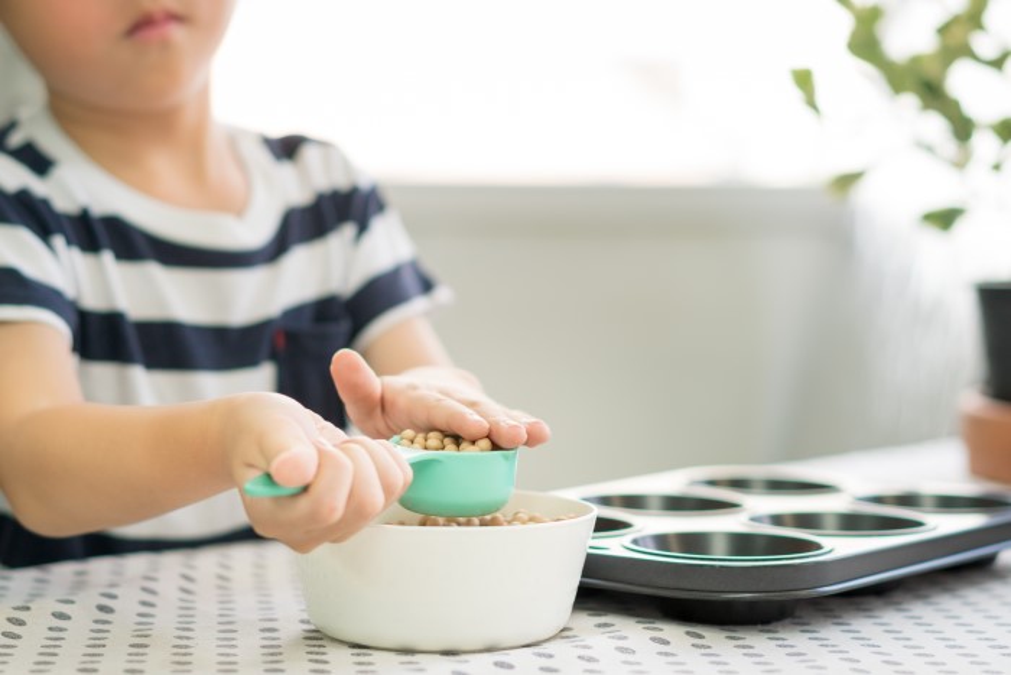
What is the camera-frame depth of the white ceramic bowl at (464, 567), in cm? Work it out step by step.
Edges: (300, 591), (586, 557)
True size parallel to the image plane ≈ 10.4 cm
Apparent size = √((586 - 300)² + (591 - 557)²) = 288 px
Focal length ≈ 2390 px
Depth = focal length · true size / apparent size = 2390 · 10.4 / 288 = 86.3 cm
